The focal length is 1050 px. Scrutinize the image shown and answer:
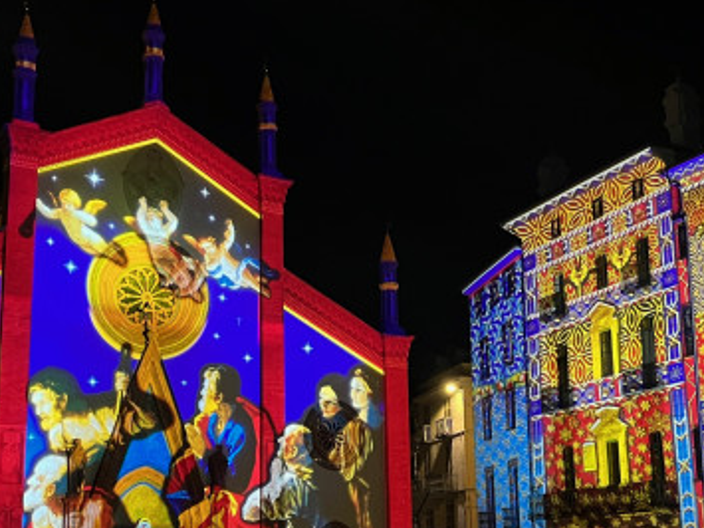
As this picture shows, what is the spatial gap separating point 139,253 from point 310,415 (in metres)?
7.33

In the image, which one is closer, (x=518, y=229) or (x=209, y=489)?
(x=209, y=489)

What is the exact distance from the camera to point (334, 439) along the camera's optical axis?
109ft

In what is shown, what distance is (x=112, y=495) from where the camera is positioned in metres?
28.6

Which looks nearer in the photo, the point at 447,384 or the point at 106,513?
the point at 106,513

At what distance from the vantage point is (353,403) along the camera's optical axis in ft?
112

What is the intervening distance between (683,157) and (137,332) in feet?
67.5

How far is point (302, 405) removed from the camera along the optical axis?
33033mm

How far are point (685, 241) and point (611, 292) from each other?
3781 millimetres

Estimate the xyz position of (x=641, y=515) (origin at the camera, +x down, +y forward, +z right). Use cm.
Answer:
(886, 3630, 1023)

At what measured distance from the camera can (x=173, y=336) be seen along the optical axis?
102 ft

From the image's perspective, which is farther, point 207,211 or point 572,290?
point 572,290

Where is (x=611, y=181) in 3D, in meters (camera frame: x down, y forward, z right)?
(-3.09, 39.77, 9.82)

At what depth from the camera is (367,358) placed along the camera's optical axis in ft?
115

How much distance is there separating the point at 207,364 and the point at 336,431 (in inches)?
193

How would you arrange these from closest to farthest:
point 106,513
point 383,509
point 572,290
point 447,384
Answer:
point 106,513
point 383,509
point 572,290
point 447,384

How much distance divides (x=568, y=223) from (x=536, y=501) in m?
11.2

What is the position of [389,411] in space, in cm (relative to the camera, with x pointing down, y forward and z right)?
(492, 3464, 125)

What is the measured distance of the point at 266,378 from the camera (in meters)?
32.4

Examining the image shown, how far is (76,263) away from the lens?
29968 mm

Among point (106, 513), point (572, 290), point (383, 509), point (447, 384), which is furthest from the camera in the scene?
point (447, 384)

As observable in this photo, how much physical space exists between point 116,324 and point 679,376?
62.3ft

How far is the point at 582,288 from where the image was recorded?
40.8m
